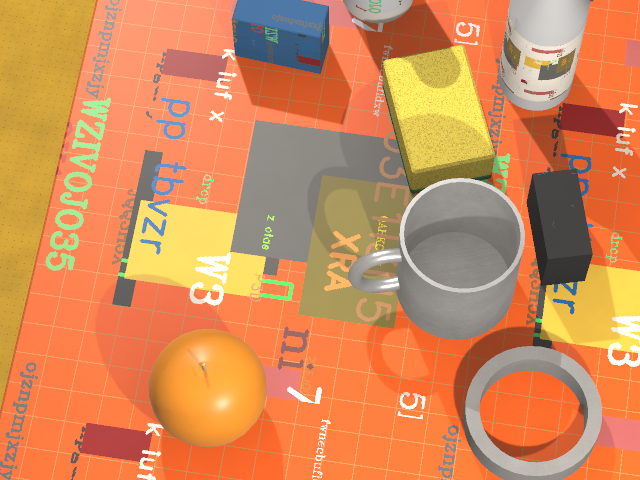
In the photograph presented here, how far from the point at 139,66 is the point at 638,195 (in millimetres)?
392

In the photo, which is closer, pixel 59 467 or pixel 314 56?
pixel 59 467

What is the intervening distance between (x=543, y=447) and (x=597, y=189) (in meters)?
0.21

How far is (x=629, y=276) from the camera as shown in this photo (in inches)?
58.43

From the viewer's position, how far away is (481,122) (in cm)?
149.2

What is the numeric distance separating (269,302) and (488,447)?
7.71 inches

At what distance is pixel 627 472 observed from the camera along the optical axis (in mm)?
1425

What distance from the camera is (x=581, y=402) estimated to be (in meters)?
1.44

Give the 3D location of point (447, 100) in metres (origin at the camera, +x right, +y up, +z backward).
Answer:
(0.094, 0.103, -1.500)

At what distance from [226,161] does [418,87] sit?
155 mm

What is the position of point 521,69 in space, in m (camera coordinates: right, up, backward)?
(0.148, 0.125, -1.489)

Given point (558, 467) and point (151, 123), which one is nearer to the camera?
point (558, 467)

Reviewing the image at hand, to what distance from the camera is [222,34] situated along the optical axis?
5.141 ft

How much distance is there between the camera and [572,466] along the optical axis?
1.40m

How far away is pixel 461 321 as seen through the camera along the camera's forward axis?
4.698 ft

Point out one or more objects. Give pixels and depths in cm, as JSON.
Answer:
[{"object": "sponge", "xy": [437, 117], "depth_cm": 149.4}, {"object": "block", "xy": [559, 227], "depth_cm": 144.5}]

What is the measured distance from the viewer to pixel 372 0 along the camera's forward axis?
153.9 centimetres
